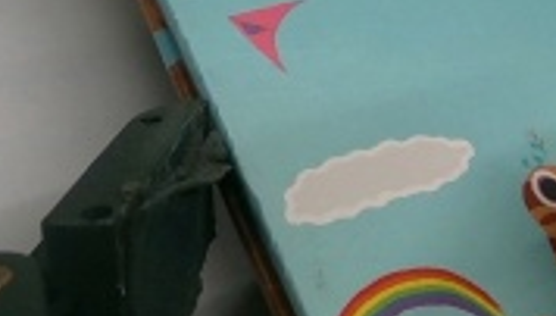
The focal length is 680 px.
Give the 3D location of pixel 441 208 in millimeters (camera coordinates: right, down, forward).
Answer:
(22, 7, 91)

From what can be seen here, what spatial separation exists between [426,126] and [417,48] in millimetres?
16

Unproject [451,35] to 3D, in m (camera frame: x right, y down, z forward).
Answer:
(0.030, -0.021, 0.112)

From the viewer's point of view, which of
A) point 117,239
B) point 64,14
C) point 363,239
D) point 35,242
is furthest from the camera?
point 64,14

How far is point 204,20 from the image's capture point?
0.099 metres

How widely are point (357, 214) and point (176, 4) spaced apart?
0.041 metres

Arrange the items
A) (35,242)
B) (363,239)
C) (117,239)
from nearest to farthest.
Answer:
(117,239) < (363,239) < (35,242)

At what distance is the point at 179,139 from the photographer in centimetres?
8.3

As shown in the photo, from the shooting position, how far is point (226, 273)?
12.7 centimetres

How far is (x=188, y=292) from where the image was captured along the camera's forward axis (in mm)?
86

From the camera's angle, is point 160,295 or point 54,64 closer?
point 160,295

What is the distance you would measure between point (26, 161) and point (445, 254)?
0.080m

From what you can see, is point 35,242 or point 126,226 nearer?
point 126,226

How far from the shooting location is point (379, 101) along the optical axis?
0.321 ft

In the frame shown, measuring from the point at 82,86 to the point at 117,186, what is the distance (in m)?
0.074

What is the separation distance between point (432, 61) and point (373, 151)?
0.022 m

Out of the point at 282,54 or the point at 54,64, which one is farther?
the point at 54,64

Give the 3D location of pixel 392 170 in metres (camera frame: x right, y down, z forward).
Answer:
(0.016, 0.002, 0.093)

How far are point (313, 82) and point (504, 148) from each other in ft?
0.098

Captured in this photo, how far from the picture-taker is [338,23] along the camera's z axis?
4.16 inches

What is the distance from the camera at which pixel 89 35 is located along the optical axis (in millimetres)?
150

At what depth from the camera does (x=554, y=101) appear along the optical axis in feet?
0.355

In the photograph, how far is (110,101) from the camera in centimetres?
14.2
